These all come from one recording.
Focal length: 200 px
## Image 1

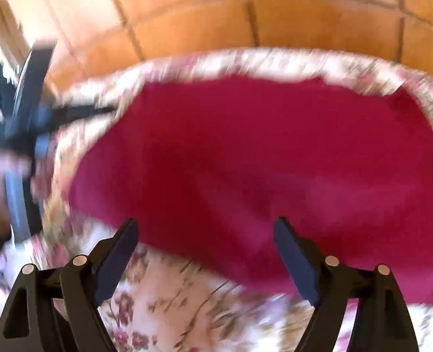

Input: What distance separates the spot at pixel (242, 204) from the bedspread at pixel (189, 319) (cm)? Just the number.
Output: 10.2
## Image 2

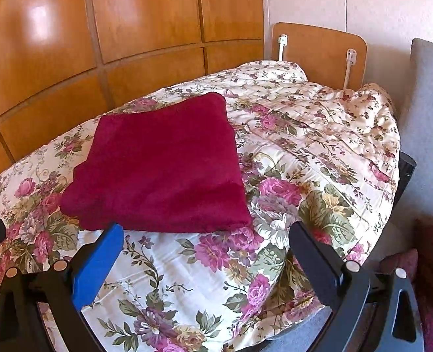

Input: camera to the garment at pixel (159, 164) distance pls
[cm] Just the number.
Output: 21.6
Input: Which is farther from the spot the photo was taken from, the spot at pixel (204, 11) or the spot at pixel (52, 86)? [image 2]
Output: spot at pixel (204, 11)
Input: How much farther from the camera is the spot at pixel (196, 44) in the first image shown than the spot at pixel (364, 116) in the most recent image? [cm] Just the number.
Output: 8.6
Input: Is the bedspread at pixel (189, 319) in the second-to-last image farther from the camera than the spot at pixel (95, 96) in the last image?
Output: no
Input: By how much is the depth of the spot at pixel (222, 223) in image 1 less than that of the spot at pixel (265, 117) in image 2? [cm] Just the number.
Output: 27.7
